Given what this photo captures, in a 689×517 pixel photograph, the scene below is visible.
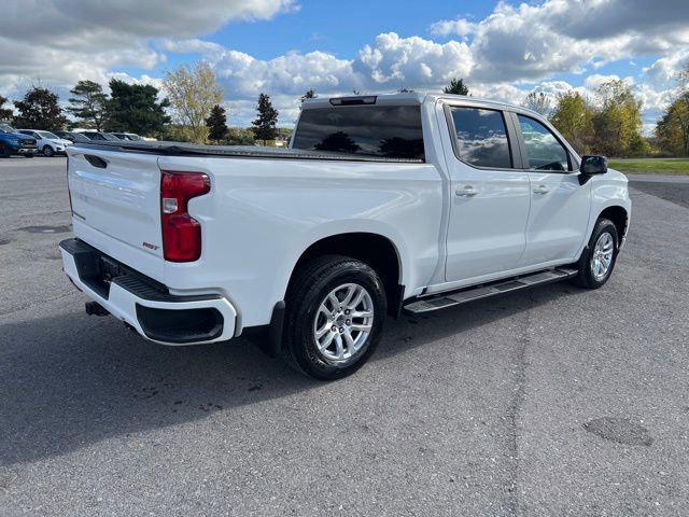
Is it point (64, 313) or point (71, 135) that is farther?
point (71, 135)

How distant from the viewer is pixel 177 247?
2.76 meters

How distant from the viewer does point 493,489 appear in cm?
255

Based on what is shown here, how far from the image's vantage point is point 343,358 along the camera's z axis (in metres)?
3.60

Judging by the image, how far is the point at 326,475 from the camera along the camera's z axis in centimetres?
263

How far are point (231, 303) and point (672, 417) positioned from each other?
2.76 metres

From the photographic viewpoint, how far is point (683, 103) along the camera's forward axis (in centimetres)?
6450

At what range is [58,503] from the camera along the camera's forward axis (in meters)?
2.38

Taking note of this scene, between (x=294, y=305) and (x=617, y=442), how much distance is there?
2.01 m

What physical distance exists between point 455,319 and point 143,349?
8.93 ft

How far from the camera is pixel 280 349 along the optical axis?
3277 mm

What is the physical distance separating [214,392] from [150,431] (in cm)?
54

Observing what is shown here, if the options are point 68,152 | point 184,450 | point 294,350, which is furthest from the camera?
point 68,152

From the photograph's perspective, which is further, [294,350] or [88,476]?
[294,350]

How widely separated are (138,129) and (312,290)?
2593 inches

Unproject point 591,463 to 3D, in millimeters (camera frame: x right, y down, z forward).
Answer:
(1298, 1078, 2773)

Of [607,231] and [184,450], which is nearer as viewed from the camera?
[184,450]

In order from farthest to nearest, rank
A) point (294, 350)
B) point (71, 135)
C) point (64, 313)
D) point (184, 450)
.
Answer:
1. point (71, 135)
2. point (64, 313)
3. point (294, 350)
4. point (184, 450)

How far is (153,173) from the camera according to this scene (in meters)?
2.80

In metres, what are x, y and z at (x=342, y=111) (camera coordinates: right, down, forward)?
(-0.01, -1.28, 4.59)

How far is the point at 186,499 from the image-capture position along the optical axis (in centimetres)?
244

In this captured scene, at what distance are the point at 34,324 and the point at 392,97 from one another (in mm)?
3518

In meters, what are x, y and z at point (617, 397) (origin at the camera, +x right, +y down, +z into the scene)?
(1.80, 0.92, 3.48)
